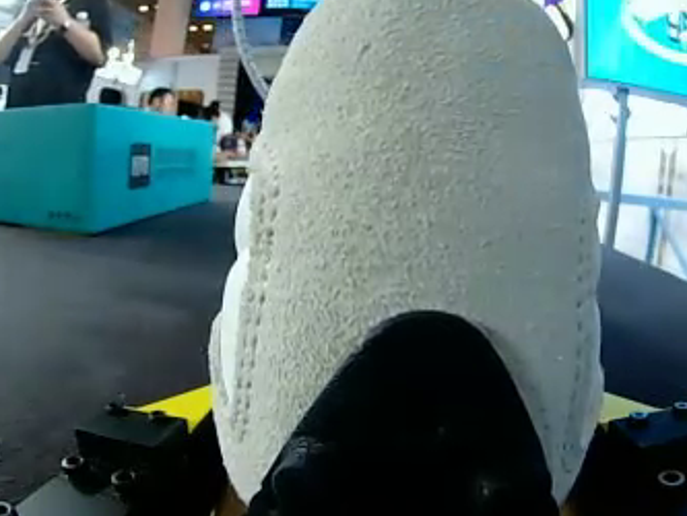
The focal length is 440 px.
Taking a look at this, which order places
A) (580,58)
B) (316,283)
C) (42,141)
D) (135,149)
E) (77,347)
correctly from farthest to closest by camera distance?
(580,58), (135,149), (42,141), (77,347), (316,283)

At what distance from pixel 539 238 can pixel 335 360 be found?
3.9 centimetres

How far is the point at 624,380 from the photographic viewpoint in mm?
181

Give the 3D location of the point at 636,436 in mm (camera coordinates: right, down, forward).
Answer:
(54, 36, 64)

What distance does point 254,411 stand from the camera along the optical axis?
7.1cm

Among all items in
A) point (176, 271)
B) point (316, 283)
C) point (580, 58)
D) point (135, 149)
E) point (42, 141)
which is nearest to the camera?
point (316, 283)

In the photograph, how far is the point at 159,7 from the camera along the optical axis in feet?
19.095

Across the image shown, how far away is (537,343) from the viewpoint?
0.067m

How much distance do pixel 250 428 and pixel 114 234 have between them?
0.435 meters

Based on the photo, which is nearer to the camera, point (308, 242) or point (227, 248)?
point (308, 242)

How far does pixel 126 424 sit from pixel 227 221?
50.2 centimetres

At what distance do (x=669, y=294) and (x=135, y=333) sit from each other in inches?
16.72

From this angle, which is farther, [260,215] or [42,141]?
[42,141]

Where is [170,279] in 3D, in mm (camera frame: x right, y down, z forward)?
(-132, 18, 315)

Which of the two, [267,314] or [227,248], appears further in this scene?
[227,248]

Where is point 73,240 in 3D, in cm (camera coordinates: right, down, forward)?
(-28.3, -1.2, 39.3)

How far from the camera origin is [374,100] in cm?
7.0

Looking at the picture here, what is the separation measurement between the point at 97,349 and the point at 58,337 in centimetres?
3.0

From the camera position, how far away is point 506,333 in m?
0.066

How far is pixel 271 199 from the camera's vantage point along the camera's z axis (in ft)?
0.242

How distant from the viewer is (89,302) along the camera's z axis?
24.9 cm

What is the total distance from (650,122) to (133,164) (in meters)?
4.011

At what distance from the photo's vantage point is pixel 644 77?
3.820 feet
